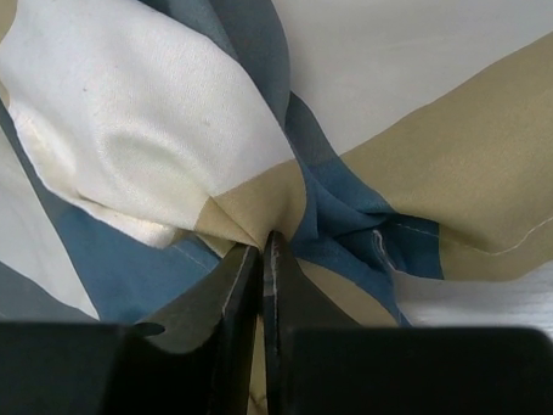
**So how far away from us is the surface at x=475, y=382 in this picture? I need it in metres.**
0.033 m.

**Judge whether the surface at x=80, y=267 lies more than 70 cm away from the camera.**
nope

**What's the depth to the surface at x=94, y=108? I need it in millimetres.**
About 151 mm from the camera.

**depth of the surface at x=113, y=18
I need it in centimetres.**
Approximately 16.1 cm.

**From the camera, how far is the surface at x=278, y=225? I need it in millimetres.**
151 mm from the camera.

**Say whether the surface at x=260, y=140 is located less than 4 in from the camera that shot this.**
nope

